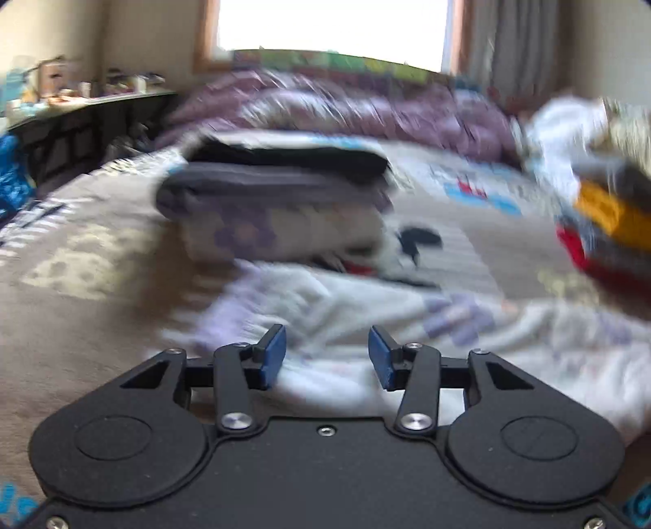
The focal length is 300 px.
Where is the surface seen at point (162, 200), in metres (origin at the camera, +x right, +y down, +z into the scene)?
(-0.136, -0.051, 0.221)

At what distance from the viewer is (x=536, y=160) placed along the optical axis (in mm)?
975

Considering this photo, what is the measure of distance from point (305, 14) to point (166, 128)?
956mm

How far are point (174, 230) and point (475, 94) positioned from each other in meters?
1.540

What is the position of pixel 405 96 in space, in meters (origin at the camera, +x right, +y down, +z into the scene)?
(0.405, -0.859, 1.375)

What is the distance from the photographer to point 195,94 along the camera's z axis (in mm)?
1245

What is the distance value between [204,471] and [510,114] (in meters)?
1.892

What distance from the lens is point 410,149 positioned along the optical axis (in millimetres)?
1024

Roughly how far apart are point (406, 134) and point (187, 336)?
47.14 inches

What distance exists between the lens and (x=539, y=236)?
0.439 meters

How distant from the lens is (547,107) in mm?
982

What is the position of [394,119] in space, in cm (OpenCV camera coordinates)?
(28.0, -59.9, 115.9)

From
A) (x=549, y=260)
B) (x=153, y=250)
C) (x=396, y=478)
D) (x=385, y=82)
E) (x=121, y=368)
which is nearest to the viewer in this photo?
(x=396, y=478)

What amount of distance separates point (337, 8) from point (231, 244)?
1.672 metres

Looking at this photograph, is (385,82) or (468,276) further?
(385,82)

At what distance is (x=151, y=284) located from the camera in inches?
9.17

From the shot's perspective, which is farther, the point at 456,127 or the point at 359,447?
the point at 456,127

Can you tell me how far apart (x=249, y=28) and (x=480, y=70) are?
4.237ft

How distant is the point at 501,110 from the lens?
1.345 metres

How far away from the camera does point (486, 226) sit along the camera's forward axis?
43.9 cm

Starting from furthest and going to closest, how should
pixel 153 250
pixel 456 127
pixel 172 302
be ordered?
pixel 456 127, pixel 153 250, pixel 172 302

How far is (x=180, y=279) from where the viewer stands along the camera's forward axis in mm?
244

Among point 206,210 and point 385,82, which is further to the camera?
point 385,82
